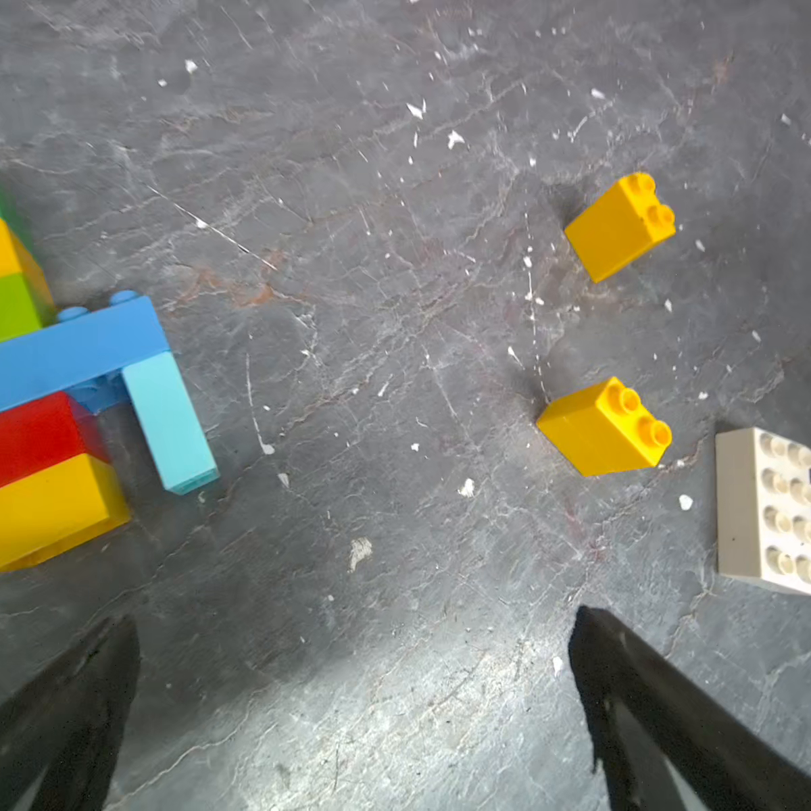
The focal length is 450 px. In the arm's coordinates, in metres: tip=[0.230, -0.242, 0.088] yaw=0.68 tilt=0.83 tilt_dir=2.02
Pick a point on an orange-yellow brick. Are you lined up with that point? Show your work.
Orange-yellow brick: at (597, 424)
Where the gripper would land, going straight down: (307, 607)
Gap right in the image ≈ 0.107 m
Gap up in the image ≈ 0.061 m
Image right, in the arm's axes = (cos(yaw), sin(yaw)) = (cos(0.68), sin(0.68)) = (0.778, 0.629)
Image up, in the arm's axes = (-sin(yaw), cos(yaw)) = (-0.629, 0.778)
Move = gap right × image right + gap up × image up = 0.107 × (0.778, 0.629) + 0.061 × (-0.629, 0.778) = (0.045, 0.115) m
Goal = tip + move = (0.230, -0.242) + (0.045, 0.115) = (0.275, -0.127) m
Distance to move = √(0.045² + 0.115²) = 0.123 m
Lined up (within 0.02 m)? 0.123 ≥ 0.02, so no
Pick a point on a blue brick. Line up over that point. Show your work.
Blue brick: at (161, 401)
Where the gripper would land, going straight down: (307, 607)
Gap right in the image ≈ -0.051 m
Gap up in the image ≈ 0.059 m
Image right, in the arm's axes = (cos(yaw), sin(yaw)) = (cos(0.68), sin(0.68)) = (0.778, 0.629)
Image up, in the arm's axes = (-sin(yaw), cos(yaw)) = (-0.629, 0.778)
Move = gap right × image right + gap up × image up = -0.051 × (0.778, 0.629) + 0.059 × (-0.629, 0.778) = (-0.077, 0.014) m
Goal = tip + move = (0.230, -0.242) + (-0.077, 0.014) = (0.153, -0.228) m
Distance to move = √((-0.077)² + 0.014²) = 0.078 m
Lined up before moving (within 0.02 m)? 0.078 ≥ 0.02, so no
